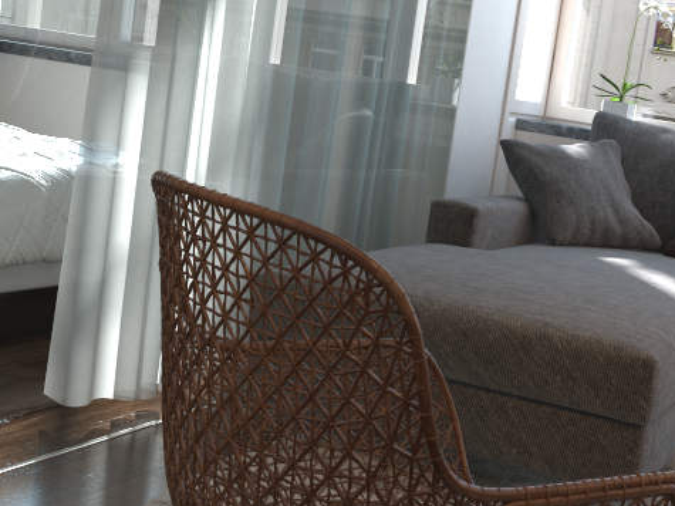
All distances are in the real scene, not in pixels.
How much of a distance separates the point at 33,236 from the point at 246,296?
86 centimetres

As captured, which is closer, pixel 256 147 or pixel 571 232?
pixel 256 147

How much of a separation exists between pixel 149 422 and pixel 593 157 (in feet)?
6.26

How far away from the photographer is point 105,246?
274 centimetres

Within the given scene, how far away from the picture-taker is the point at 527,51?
1381 inches

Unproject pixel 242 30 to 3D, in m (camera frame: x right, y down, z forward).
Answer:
(-0.22, -0.53, 3.05)

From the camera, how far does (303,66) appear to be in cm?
334

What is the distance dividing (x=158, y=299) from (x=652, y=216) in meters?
1.97

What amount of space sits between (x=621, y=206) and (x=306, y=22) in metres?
1.38

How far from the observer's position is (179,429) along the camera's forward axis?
5.33ft

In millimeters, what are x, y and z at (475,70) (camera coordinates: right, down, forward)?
(487, -644, 4415)

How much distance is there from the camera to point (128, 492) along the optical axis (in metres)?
2.54

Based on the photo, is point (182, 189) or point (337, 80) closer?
point (182, 189)

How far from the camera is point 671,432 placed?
2.76m

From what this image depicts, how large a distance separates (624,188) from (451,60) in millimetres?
733

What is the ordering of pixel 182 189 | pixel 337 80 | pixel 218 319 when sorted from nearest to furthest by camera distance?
1. pixel 182 189
2. pixel 218 319
3. pixel 337 80

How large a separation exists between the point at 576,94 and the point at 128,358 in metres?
62.6

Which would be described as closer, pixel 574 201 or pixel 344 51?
pixel 344 51

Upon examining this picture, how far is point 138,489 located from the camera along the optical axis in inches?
101

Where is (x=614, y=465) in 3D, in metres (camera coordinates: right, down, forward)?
(0.58, 0.44, 2.57)

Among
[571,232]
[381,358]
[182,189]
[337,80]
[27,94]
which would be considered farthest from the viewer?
[571,232]

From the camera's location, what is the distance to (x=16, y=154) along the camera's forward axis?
245 centimetres

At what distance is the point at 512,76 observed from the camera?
15.5 ft
